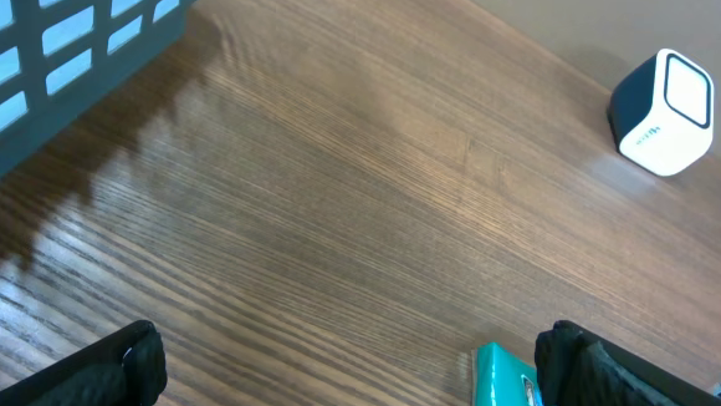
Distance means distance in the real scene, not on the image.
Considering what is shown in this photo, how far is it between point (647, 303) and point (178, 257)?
0.37 m

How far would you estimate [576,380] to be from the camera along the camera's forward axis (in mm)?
85

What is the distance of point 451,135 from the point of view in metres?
0.35

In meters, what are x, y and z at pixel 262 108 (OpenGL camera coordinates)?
(-0.067, 0.064, -0.274)

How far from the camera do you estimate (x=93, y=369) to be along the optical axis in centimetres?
7.2

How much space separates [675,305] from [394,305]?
0.29 meters

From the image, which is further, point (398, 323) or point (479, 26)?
point (479, 26)

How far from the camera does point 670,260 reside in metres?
0.40

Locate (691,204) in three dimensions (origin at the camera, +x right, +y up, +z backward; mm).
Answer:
(402, -2, -488)

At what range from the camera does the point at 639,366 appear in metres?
0.07

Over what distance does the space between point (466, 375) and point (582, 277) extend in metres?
0.15

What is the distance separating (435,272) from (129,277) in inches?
6.87

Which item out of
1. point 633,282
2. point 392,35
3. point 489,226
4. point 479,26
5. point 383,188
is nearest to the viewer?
point 383,188

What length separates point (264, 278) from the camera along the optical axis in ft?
0.70

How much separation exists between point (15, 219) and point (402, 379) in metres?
0.20

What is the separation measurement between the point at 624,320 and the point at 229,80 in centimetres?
35.0

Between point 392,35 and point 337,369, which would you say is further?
point 392,35

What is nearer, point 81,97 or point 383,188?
point 81,97

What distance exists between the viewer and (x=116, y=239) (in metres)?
0.19

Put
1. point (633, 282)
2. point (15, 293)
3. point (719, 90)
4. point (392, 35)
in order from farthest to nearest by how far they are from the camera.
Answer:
point (719, 90)
point (392, 35)
point (633, 282)
point (15, 293)

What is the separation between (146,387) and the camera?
3.48 inches

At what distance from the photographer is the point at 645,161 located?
47.7 cm

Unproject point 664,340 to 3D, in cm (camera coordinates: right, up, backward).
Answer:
(24.7, -11.1, -32.7)
